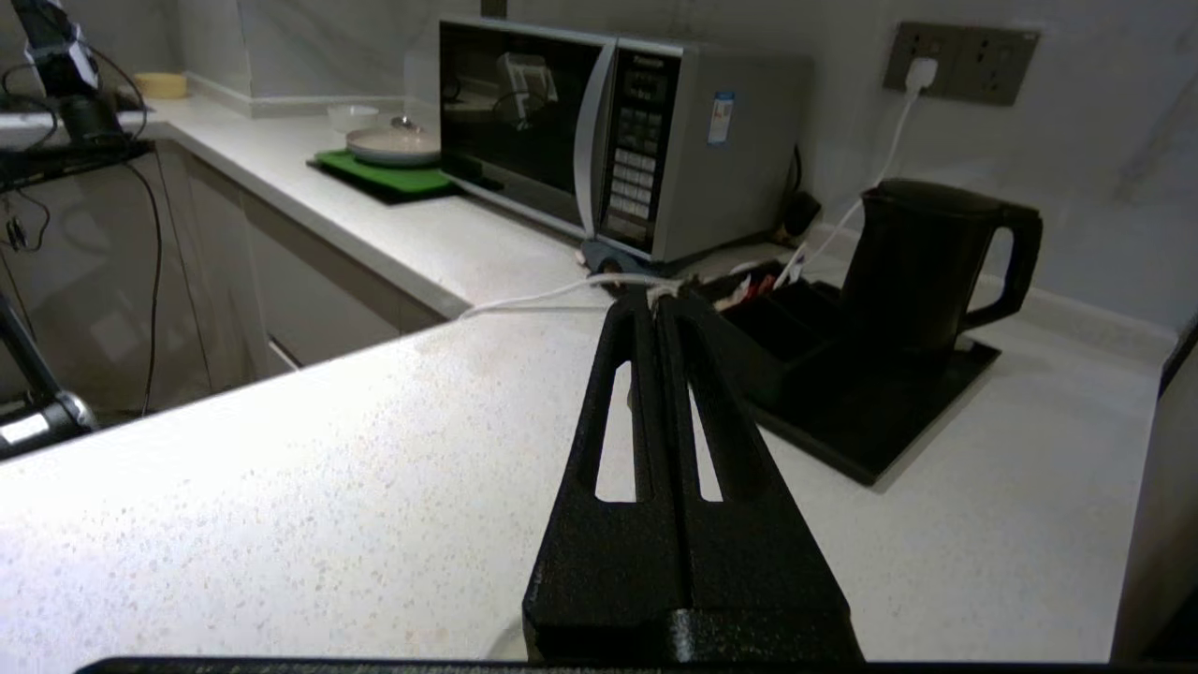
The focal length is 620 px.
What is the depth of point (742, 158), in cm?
86.2
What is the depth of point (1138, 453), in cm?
59.1
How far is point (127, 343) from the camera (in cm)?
150.9
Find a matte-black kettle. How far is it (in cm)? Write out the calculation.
Pixel: (933, 223)
Opposite edges: (854, 254), (1027, 291)
Apparent size = √((1027 − 854)² + (291 − 254)²) = 177 px
Real size ≈ 18.4 cm
Distance = focal length × real size ÷ apparent size = 620 × 18.4 ÷ 177 = 64.5 cm
